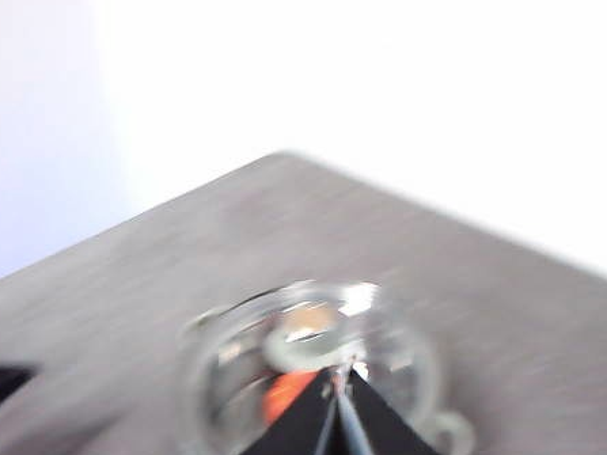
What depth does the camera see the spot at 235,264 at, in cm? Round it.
90

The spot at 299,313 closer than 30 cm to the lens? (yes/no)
no

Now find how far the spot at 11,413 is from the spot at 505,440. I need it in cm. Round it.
55

